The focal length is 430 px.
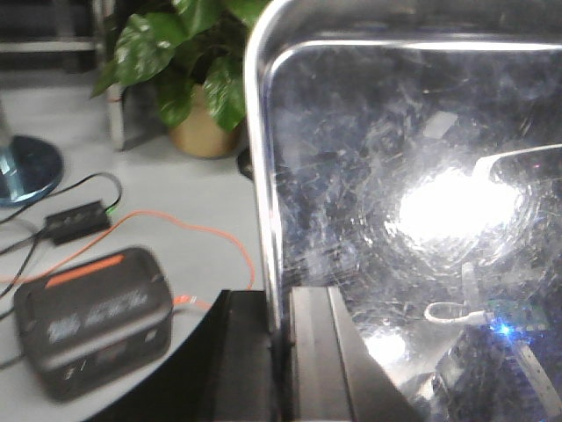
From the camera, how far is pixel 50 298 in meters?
1.023

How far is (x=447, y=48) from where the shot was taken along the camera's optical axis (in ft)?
0.576

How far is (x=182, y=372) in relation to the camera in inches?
3.31

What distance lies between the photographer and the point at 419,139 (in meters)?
0.163

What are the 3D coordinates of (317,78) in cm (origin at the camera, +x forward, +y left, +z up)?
(15.8, -1.7, 4.1)

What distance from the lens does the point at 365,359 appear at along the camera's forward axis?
0.281 ft

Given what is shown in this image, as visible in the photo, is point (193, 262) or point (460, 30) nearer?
point (460, 30)

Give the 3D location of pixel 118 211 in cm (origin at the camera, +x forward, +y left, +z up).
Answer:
(139.6, 48.5, -6.3)

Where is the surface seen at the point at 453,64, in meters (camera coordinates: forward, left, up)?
(0.175, -0.073, 0.051)

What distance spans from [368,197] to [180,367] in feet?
0.314

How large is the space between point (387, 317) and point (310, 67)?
0.314ft

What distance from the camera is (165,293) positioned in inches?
40.75

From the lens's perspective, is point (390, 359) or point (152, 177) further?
point (152, 177)

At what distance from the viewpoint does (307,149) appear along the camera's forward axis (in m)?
0.154

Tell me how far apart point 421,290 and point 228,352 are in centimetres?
9.5

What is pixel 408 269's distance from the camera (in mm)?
158

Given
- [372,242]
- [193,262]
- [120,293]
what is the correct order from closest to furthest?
[372,242] < [120,293] < [193,262]

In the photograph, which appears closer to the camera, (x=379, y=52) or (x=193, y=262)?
(x=379, y=52)

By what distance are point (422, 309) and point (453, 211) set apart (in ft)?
0.127

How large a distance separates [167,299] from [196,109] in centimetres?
64.8

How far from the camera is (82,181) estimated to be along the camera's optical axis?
1.425 metres

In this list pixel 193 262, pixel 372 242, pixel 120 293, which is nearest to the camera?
pixel 372 242

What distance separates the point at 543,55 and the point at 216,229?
4.089 feet
